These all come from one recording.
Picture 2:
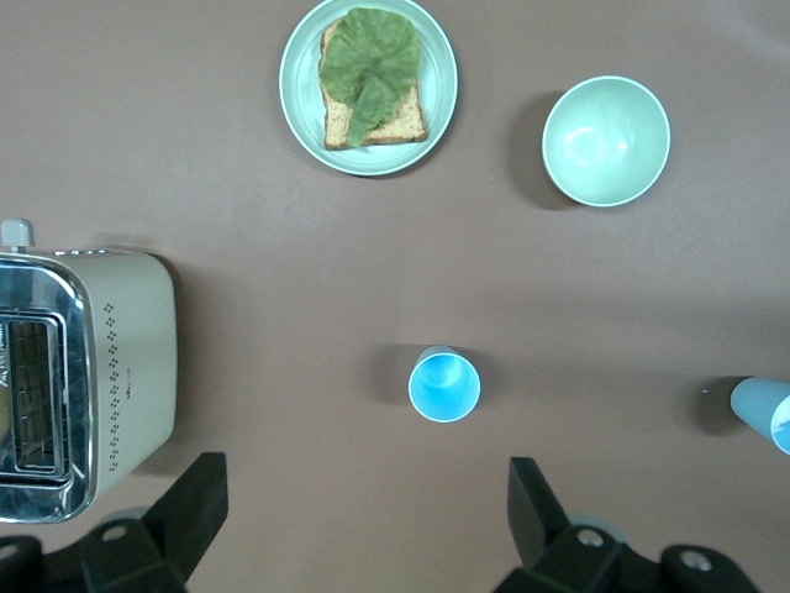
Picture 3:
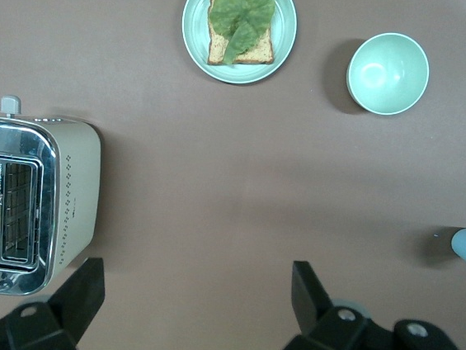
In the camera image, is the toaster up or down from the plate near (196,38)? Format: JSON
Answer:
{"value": "down"}
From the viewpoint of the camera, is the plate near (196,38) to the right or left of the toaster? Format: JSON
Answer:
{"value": "right"}
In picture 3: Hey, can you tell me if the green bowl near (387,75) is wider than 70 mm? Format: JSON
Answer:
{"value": true}
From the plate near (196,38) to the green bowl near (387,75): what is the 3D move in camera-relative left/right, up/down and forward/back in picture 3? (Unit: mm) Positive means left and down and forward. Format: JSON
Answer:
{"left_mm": -344, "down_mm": 64, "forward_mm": 5}
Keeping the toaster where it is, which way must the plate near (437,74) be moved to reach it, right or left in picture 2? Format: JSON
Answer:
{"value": "left"}
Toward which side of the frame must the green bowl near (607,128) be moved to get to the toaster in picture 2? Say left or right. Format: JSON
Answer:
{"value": "left"}
